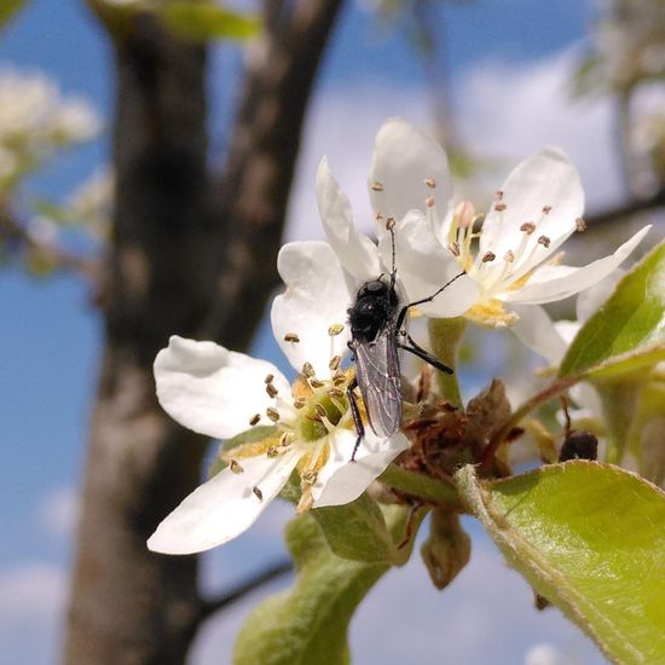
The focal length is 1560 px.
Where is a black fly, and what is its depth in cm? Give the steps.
Pixel: (383, 351)
Edge pixels: (352, 460), (393, 223)
Apparent span = √((393 − 352)² + (460 − 223)²) = 241 px
Physical span ≈ 1.7 cm
Depth = focal length × physical span / apparent span = 1560 × 1.7 / 241 = 11.0 cm
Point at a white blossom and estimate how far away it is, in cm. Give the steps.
Pixel: (455, 231)
Edge pixels: (319, 200), (622, 260)
Apparent span = √((622 − 319)² + (260 − 200)²) = 309 px
Physical span ≈ 2.3 cm
Depth = focal length × physical span / apparent span = 1560 × 2.3 / 309 = 11.6 cm
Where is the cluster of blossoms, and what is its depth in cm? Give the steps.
Pixel: (323, 334)
Edge pixels: (149, 541), (559, 152)
Apparent span = √((559 − 149)² + (541 − 152)²) = 565 px
Physical span ≈ 4.1 cm
Depth = focal length × physical span / apparent span = 1560 × 4.1 / 565 = 11.3 cm
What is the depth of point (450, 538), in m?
0.108
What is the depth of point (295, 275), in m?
0.113
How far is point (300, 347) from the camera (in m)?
0.115
